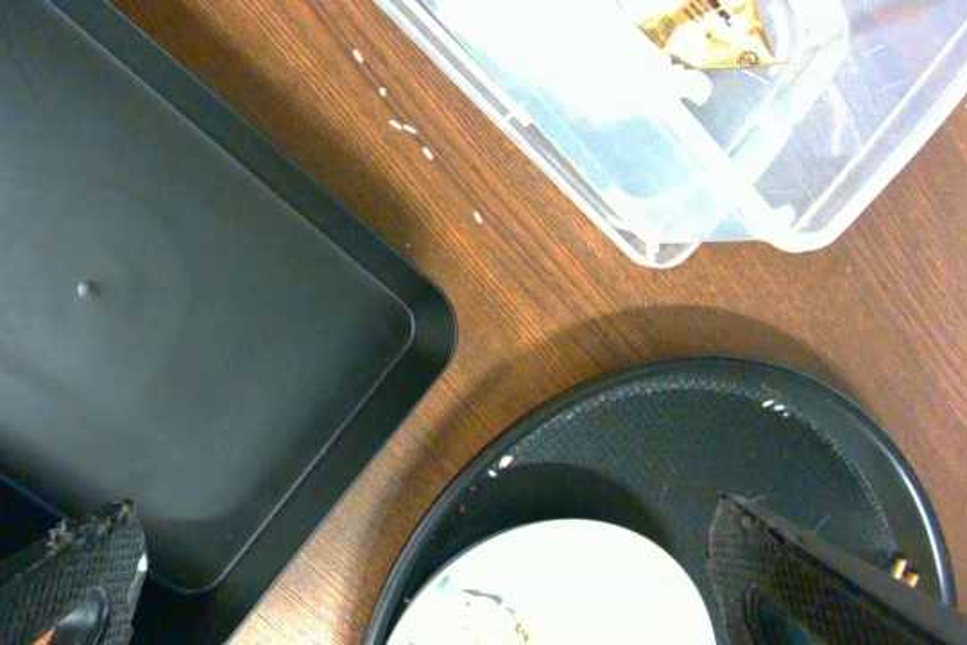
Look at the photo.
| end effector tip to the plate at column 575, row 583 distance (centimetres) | 23.8 |
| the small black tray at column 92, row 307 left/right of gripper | left |
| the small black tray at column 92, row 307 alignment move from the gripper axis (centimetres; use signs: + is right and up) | [-14.5, -3.0] |
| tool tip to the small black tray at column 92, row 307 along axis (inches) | 6.1 |
